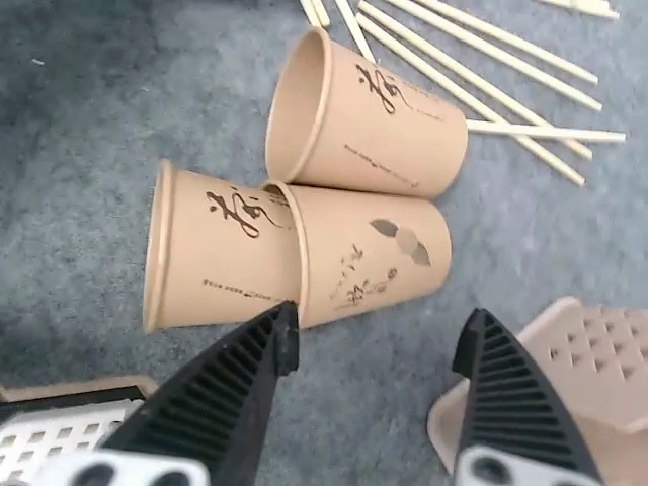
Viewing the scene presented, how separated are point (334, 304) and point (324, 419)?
0.327 ft

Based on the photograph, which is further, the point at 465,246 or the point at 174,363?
the point at 465,246

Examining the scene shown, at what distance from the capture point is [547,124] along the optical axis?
11.98 inches

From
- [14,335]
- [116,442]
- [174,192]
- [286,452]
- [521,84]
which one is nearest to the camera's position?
[116,442]

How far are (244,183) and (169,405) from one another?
0.17 m

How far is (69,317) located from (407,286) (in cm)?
16.0

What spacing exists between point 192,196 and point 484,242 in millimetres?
189

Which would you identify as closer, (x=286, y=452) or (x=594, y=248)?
(x=286, y=452)

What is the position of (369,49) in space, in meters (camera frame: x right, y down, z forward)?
(0.021, -0.113, 0.267)

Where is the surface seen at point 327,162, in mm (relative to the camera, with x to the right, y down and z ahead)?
(-3, -34, 193)

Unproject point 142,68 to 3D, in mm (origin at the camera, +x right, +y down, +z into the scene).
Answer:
(-96, -88, 230)

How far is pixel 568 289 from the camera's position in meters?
0.31

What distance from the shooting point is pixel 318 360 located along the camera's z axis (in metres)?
0.25

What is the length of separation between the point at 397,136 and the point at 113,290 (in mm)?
154

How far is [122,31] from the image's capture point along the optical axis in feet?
0.74

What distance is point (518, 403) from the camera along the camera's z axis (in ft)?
0.30

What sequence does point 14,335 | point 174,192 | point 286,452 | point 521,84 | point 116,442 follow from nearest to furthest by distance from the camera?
1. point 116,442
2. point 174,192
3. point 14,335
4. point 286,452
5. point 521,84

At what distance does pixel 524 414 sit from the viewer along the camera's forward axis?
0.09m

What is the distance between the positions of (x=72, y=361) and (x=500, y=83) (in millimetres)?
291

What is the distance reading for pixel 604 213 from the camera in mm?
318

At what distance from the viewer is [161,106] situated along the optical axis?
232mm

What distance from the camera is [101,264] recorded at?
0.22 meters

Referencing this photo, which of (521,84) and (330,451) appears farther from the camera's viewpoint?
(521,84)
